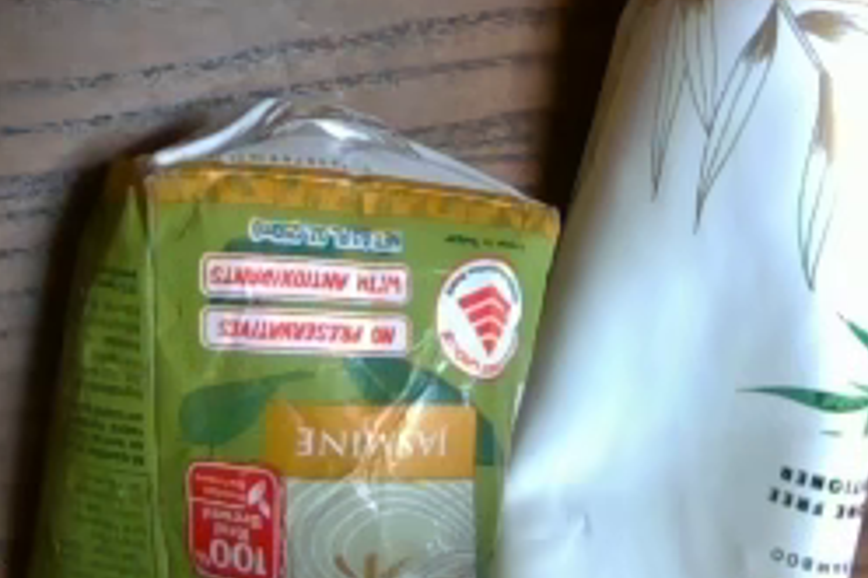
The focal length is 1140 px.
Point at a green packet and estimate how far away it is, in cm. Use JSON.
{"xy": [309, 264], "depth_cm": 13.1}
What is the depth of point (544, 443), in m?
0.167
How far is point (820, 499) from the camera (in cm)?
16.3
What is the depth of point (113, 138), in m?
0.165
